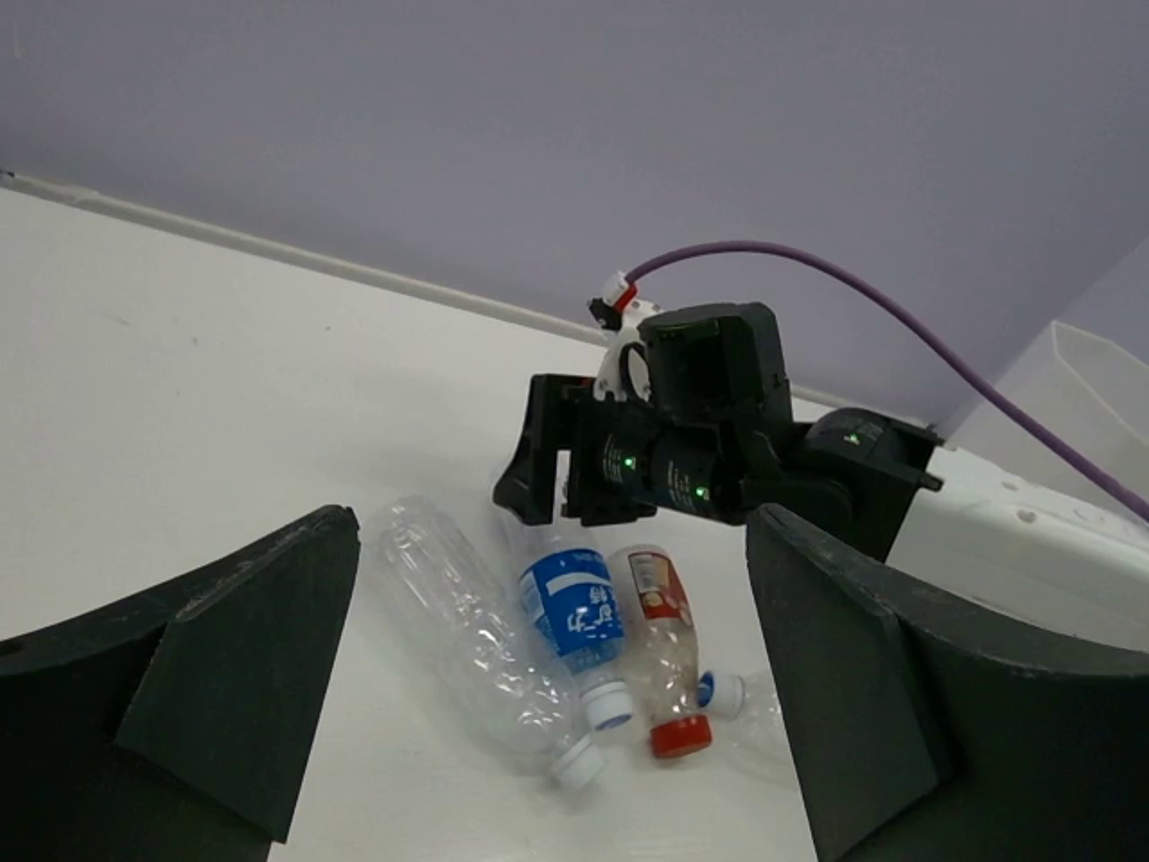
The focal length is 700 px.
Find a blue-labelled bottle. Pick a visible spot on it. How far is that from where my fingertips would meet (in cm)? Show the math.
Where the fingertips would meet: at (551, 517), depth ≈ 14.9 cm
Blue-labelled bottle: at (564, 579), depth ≈ 47.9 cm
Ahead = object depth - fingertip depth = 47.9 - 14.9 = 33.0 cm
Right of the fingertips ≈ -0.4 cm
Down from the fingertips ≈ 7.8 cm
Straight-line distance = sqrt(ahead^2 + right^2 + down^2) = sqrt(33.0^2 + (-0.4)^2 + 7.8^2) = 33.9 cm
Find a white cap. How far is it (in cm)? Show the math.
Position in the image: (584, 758)
Edge pixels: (559, 782), (599, 749)
Size in the image = sqrt((599 - 559)^2 + (782 - 749)^2) = 52 px
Physical size ≈ 3.2 cm
Depth = focal length * physical size / size in the image = 700 * 3.2 / 52 = 43.1 cm
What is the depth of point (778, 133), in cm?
69.4
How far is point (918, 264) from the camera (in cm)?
83.8
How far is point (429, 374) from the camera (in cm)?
64.6
